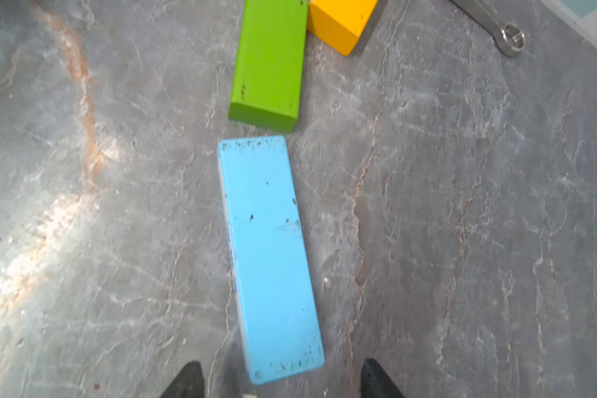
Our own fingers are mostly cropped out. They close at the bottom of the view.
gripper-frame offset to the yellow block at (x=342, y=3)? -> Move 2.9 cm to the right, 10.7 cm up and 11.9 cm forward.
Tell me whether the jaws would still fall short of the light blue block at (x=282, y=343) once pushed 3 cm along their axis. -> No.
